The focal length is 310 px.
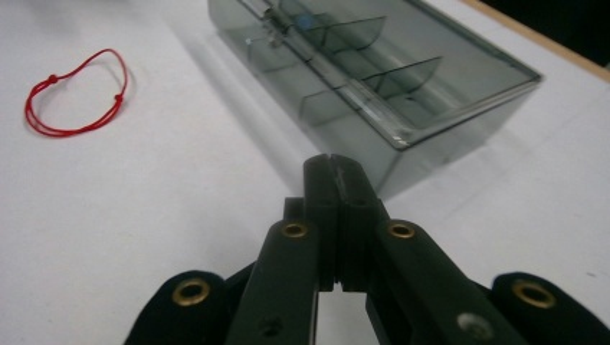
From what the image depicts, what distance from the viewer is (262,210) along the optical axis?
147mm

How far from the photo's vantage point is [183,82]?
0.20m

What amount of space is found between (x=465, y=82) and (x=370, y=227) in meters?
0.18

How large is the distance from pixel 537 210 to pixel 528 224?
0.01m

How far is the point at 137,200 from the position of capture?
0.14m

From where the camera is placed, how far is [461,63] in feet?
0.69

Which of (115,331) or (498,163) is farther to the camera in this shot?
(498,163)

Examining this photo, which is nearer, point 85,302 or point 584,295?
point 85,302

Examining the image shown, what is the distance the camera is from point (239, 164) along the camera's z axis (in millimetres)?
162

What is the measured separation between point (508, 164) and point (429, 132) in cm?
10.6

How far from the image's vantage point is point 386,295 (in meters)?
0.07

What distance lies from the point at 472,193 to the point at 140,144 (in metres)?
0.18

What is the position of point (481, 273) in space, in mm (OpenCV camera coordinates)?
(82, 47, 145)

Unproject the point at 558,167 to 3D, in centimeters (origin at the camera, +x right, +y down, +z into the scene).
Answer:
(16.9, -0.3, 20.6)

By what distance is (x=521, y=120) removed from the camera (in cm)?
23.5

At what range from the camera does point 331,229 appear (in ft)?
0.26

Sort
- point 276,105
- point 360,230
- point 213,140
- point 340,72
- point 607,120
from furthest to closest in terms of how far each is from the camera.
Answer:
1. point 607,120
2. point 276,105
3. point 213,140
4. point 340,72
5. point 360,230
